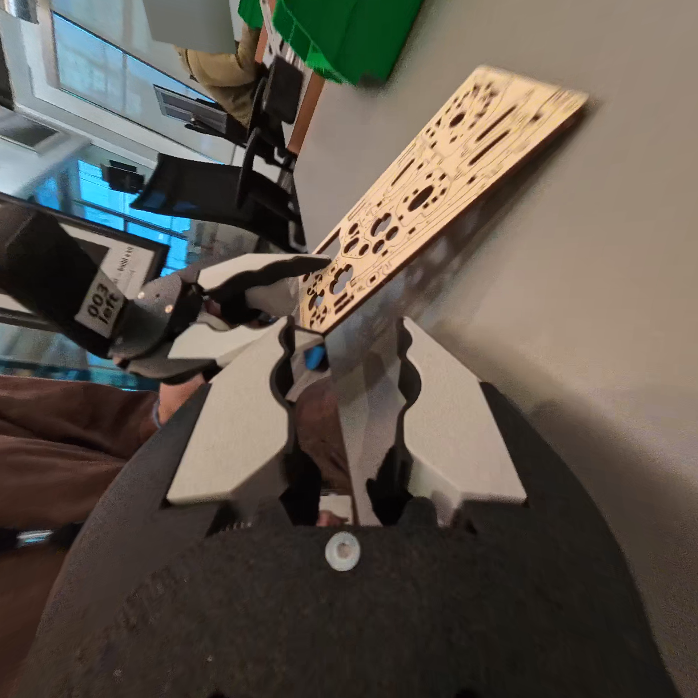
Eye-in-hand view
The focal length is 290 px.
Distance, the surface at 239,125 to the surface at 199,243?
A) 306.0 cm
B) 967.2 cm
C) 544.0 cm
D) 172.1 cm
Answer:
A
Give the depth of the surface at 292,109 relative to the camera.
A) 115.3 cm
B) 56.9 cm
C) 28.1 cm
D) 233.5 cm
Answer:
B
In terms of distance to the camera, which is greater: the surface at 239,125 or the surface at 388,85?
A) the surface at 239,125
B) the surface at 388,85
Answer:
A
Give me the depth of the surface at 558,621.
A) 7.0 cm
B) 4.2 cm
C) 11.7 cm
Answer:
B
Could you estimate how far the surface at 582,265 is from the camera?
A) 20.2 cm
B) 2.5 cm
C) 5.0 cm
D) 10.1 cm
Answer:
D
The surface at 388,85 and the surface at 582,265: distance?
A) 57.5 cm
B) 118.0 cm
C) 28.0 cm
D) 13.6 cm
Answer:
C
Check whether the surface at 650,159 lies at a greater depth than the surface at 199,243.
A) Yes
B) No
Answer:
B
